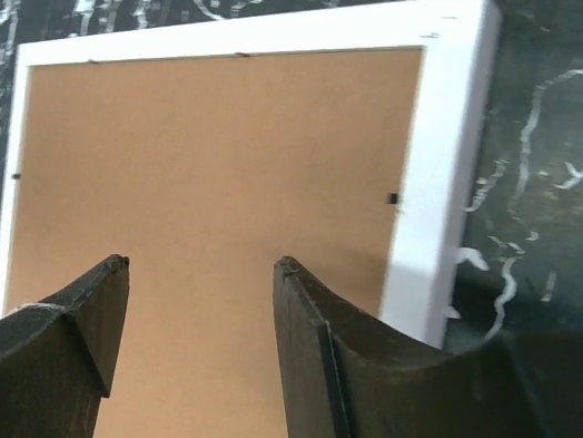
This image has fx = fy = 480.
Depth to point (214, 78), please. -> 25.0 cm.
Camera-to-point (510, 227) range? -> 19.5 cm.
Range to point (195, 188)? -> 25.6 cm.
